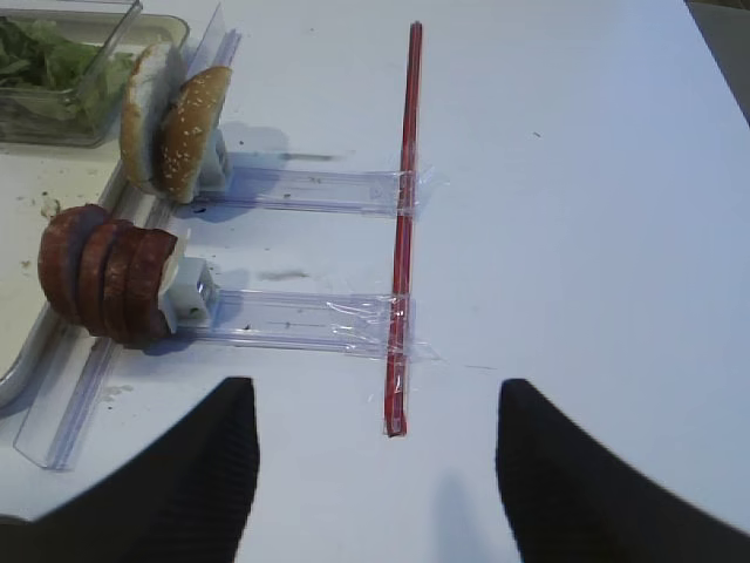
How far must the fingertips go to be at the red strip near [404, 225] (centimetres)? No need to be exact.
Roughly 27 centimetres.
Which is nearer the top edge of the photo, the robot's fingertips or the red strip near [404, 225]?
The red strip near [404, 225].
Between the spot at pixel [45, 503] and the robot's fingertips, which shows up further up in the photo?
The robot's fingertips.
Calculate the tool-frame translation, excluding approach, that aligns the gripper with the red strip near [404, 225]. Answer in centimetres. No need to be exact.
Right 2 centimetres / down 4 centimetres.
